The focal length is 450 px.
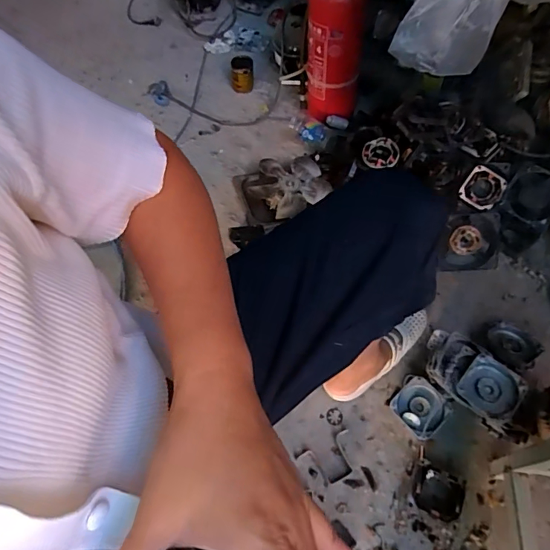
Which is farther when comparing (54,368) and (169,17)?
(169,17)

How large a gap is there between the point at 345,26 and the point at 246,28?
0.623 m

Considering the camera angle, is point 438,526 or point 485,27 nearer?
point 485,27

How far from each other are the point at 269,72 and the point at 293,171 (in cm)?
48.7

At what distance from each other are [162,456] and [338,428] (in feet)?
2.066

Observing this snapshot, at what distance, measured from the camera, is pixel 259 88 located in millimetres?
1282

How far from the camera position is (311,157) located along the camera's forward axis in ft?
3.603

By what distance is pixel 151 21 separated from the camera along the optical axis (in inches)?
56.84

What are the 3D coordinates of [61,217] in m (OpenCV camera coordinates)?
(-0.128, -0.035, 0.260)

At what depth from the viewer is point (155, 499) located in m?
0.244

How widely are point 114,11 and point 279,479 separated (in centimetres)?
181.0

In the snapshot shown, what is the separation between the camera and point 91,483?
0.272m

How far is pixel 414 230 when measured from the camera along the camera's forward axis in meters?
0.437

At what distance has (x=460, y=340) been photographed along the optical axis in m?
0.806

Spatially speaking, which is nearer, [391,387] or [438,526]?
[438,526]

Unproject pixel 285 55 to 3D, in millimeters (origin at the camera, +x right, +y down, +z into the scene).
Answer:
(30, -617, 1204)

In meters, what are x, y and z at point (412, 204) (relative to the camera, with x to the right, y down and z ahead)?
(0.131, -0.070, 0.433)

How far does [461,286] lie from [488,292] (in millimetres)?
55

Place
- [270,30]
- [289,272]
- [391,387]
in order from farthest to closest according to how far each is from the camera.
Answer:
[270,30]
[391,387]
[289,272]

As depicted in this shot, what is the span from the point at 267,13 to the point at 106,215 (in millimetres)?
1374

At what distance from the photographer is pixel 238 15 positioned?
4.848 ft

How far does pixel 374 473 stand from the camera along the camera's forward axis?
0.803 m

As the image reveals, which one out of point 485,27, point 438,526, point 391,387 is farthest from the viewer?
point 391,387
